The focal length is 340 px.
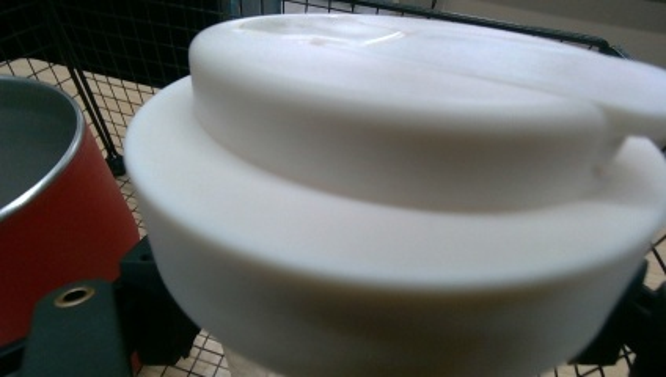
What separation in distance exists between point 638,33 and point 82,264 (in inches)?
75.16

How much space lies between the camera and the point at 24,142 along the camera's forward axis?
136 mm

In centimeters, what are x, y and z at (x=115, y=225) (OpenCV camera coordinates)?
(-8.0, 1.4, 12.5)

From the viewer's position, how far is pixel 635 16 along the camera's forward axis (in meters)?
1.323

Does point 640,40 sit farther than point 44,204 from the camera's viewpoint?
Yes

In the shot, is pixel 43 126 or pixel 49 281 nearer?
pixel 49 281

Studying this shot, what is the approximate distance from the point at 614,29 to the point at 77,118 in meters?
1.834

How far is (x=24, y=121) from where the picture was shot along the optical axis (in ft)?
0.430

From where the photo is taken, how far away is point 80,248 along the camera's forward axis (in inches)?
4.22

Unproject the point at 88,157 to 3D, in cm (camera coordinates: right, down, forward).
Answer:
(-7.7, -1.0, 10.7)

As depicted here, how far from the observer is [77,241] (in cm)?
10.5

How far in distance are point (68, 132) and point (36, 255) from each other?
5.6 centimetres

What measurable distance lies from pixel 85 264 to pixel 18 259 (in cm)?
2.3

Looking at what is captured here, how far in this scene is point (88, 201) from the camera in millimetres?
107

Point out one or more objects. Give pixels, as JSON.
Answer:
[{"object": "white lidded container", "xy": [393, 206]}]

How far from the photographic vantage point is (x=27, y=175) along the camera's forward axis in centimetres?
14.2

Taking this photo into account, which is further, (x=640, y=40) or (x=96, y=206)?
(x=640, y=40)

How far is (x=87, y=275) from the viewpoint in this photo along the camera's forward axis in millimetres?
113
